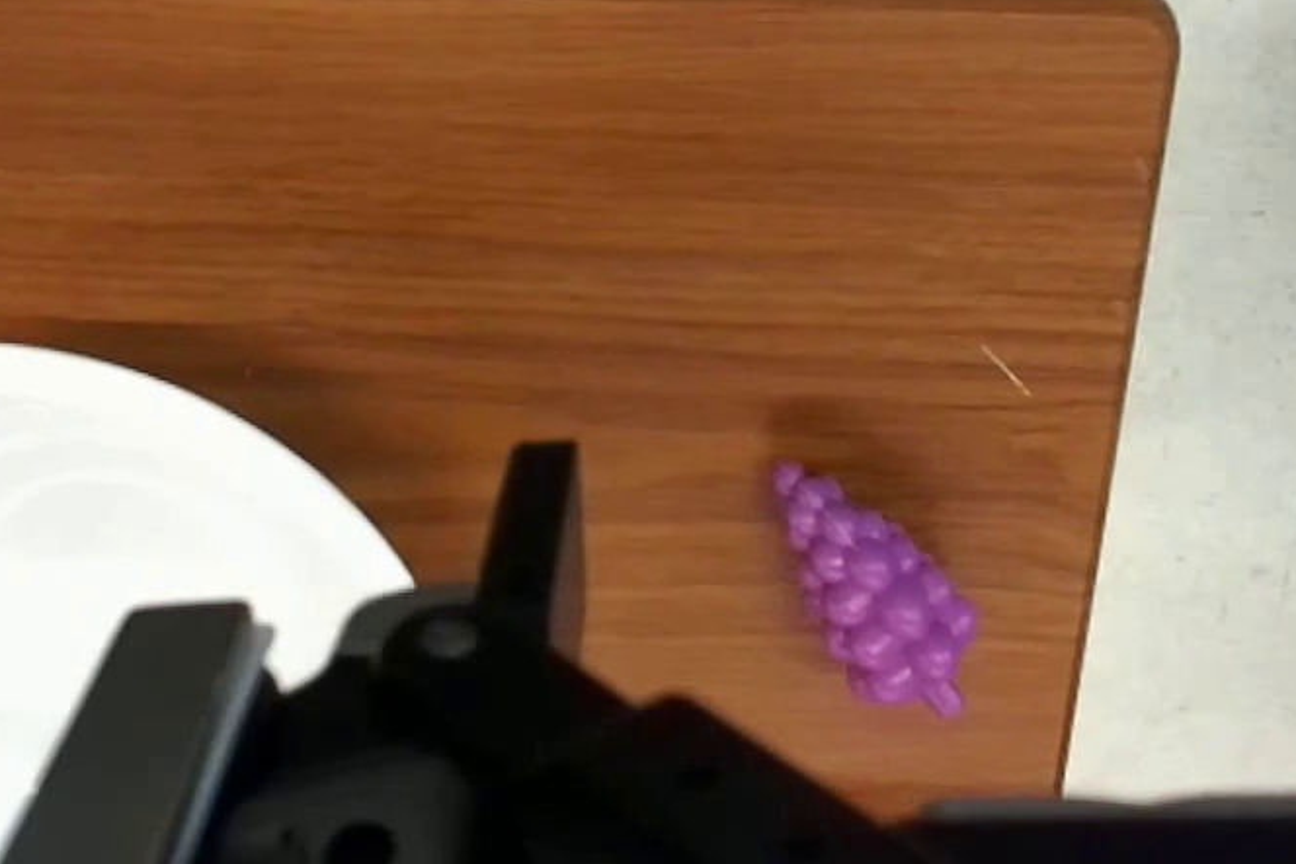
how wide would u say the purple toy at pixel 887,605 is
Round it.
It's about 4 centimetres across.
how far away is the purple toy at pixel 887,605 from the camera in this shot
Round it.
Roughly 39 centimetres.
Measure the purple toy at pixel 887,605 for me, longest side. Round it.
8 centimetres end to end.
